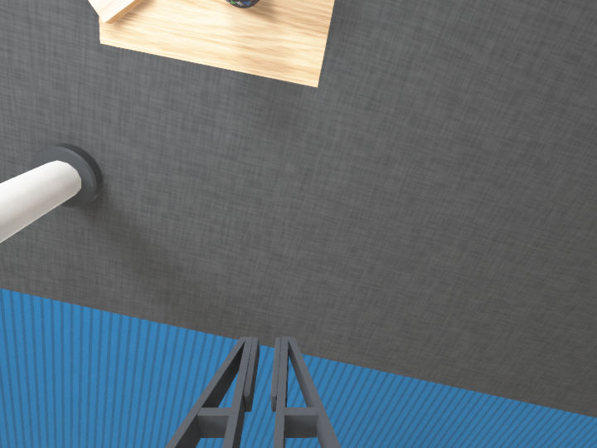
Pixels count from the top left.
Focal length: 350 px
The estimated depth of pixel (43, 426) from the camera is 1.959 meters.
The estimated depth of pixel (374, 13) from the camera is 0.419 meters.
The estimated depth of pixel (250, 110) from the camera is 0.468 meters.
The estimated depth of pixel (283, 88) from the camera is 0.455 meters.
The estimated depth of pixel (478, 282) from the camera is 0.582 meters.
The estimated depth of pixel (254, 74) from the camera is 0.448 meters.
